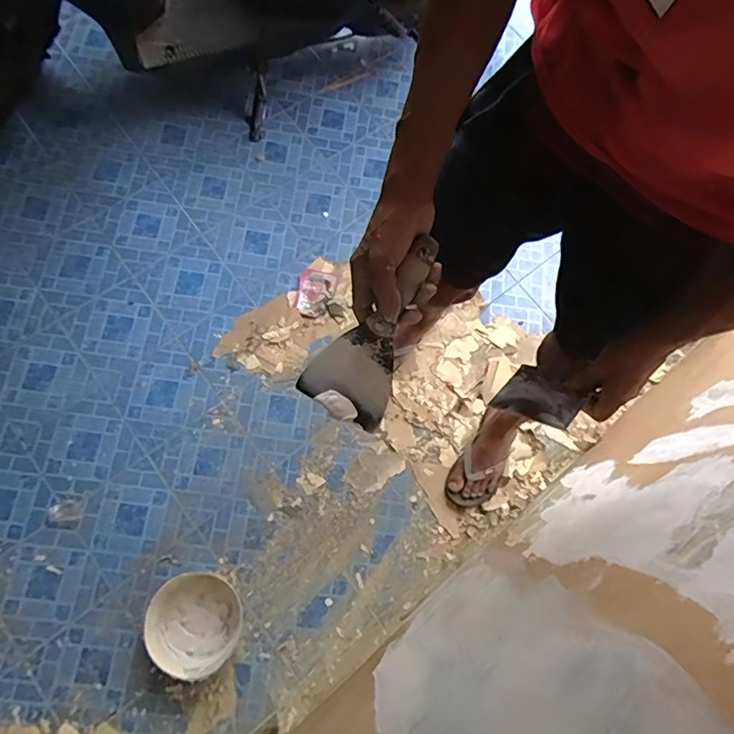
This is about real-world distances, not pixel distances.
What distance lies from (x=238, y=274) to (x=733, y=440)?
1.115m

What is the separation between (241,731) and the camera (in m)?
1.104

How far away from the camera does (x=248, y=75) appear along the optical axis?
1393 millimetres

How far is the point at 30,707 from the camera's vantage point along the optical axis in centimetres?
109.0

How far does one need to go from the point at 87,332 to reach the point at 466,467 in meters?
0.979

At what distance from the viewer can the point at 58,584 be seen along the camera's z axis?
1.145 meters

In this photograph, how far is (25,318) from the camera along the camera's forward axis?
1.263 m

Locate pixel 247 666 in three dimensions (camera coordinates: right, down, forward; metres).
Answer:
(-0.253, 0.629, 1.124)

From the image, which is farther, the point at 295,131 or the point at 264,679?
the point at 295,131

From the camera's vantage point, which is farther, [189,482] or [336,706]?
[189,482]

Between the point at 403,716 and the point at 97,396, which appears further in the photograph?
the point at 97,396

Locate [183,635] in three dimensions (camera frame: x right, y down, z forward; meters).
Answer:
(-0.383, 0.557, 1.110)

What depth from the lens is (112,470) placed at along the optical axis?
3.924 ft

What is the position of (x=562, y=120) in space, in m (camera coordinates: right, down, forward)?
(0.184, -0.233, 0.459)

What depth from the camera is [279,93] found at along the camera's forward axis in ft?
4.749

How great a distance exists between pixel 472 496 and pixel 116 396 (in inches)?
34.51

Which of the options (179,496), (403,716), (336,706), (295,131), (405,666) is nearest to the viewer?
(403,716)

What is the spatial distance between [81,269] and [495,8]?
123.7 centimetres

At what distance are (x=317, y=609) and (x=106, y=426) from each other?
0.643 meters

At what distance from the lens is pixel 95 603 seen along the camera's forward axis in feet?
3.739

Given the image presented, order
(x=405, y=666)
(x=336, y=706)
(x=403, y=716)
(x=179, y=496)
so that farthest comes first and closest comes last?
1. (x=179, y=496)
2. (x=336, y=706)
3. (x=405, y=666)
4. (x=403, y=716)

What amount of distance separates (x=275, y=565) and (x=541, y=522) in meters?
0.588

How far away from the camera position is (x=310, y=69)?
4.874 ft
